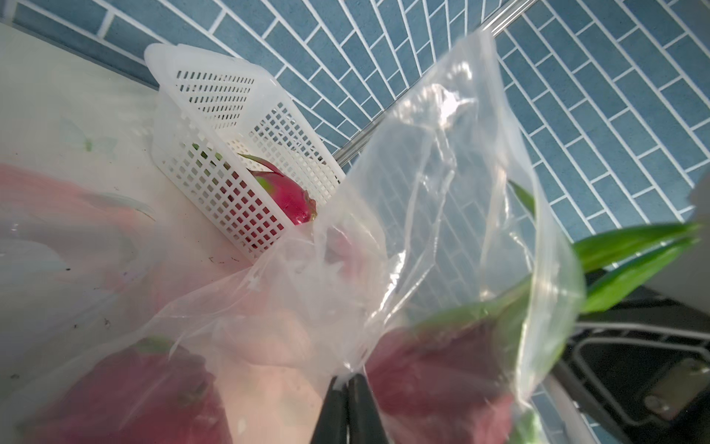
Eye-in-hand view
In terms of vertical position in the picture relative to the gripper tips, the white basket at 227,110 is further up.
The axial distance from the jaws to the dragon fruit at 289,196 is 217 millimeters.
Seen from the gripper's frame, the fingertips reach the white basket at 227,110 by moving 178 millimeters left, 80 millimeters up and 350 millimeters forward.
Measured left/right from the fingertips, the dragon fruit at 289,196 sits 67 millimeters left.
